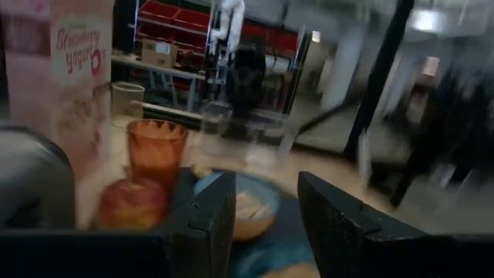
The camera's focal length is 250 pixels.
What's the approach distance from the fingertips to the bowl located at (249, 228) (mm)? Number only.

165

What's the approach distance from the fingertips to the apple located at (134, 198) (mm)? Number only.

130

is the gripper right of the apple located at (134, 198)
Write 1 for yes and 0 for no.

1

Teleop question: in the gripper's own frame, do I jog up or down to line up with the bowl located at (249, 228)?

down

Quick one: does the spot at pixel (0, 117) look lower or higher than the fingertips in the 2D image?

higher

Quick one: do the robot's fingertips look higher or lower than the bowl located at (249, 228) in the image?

higher

